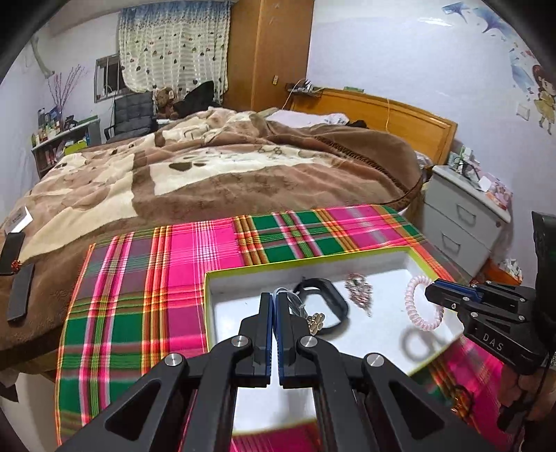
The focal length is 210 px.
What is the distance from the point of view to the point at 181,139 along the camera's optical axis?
92.5cm

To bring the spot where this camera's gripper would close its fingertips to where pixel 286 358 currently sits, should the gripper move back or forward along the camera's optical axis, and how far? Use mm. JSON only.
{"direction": "back", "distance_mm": 58}

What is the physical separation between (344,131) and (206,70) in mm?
2008

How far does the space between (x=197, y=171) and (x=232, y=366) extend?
2.093ft

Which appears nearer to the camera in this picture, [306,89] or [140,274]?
[140,274]

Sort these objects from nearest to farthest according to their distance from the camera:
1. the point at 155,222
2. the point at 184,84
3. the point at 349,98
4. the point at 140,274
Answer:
the point at 140,274, the point at 155,222, the point at 349,98, the point at 184,84

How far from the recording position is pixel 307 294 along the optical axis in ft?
0.762

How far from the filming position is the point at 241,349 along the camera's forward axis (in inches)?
2.85

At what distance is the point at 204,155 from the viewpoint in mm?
730

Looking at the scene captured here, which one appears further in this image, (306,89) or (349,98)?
(306,89)

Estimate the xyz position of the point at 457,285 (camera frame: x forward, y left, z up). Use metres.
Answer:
(0.155, -0.185, -0.043)

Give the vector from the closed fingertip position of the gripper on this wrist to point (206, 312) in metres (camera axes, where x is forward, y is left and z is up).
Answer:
(0.040, 0.060, -0.025)

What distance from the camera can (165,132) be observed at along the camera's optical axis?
0.929 metres

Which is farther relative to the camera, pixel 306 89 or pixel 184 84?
pixel 184 84

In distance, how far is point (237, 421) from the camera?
124mm

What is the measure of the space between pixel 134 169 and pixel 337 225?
683mm

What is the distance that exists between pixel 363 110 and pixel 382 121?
185 mm

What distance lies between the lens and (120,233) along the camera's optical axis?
374 mm

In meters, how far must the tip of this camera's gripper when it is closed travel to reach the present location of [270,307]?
0.023

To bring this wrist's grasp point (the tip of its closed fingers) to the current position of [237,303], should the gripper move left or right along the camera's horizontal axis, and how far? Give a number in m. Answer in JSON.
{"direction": "left", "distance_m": 0.039}

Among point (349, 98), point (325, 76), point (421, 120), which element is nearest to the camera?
point (421, 120)

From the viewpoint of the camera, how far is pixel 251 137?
936 millimetres

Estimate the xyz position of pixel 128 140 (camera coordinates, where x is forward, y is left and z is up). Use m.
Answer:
(1.000, 0.929, 0.647)

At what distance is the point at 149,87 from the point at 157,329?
2494 mm

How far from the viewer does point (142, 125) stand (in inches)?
62.30

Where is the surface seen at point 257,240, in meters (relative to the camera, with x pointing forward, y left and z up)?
(0.301, 0.026, 0.004)

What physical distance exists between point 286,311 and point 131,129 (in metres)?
2.348
